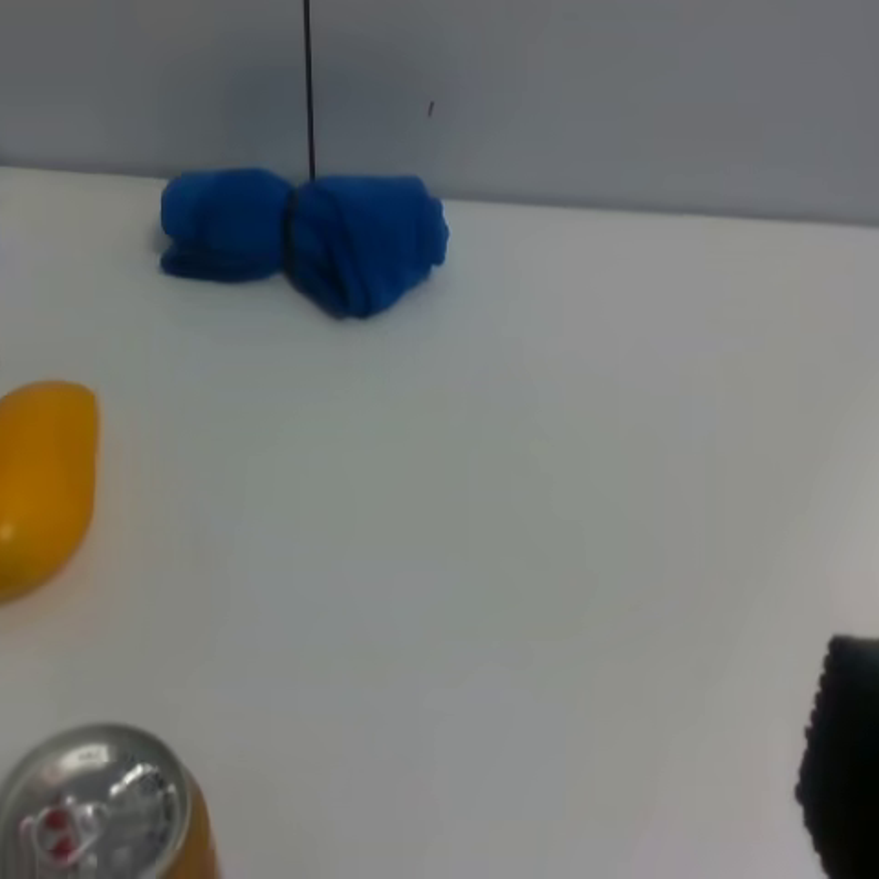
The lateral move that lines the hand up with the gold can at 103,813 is 6.5 centimetres left.
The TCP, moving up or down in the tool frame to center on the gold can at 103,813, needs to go 15.2 centimetres down.
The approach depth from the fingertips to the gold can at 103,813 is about 16.1 centimetres.
